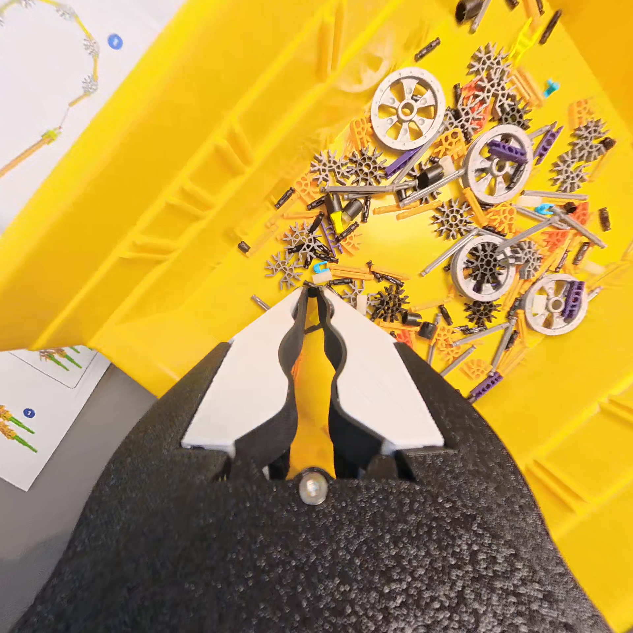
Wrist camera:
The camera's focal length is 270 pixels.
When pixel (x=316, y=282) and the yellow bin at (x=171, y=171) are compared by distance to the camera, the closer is the yellow bin at (x=171, y=171).
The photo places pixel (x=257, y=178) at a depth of 11.5 cm.
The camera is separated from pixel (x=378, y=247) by 15.9 cm.
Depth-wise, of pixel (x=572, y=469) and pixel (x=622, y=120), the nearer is pixel (x=572, y=469).
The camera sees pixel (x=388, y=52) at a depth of 12.1 cm.
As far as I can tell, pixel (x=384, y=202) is 15.5 cm from the camera.
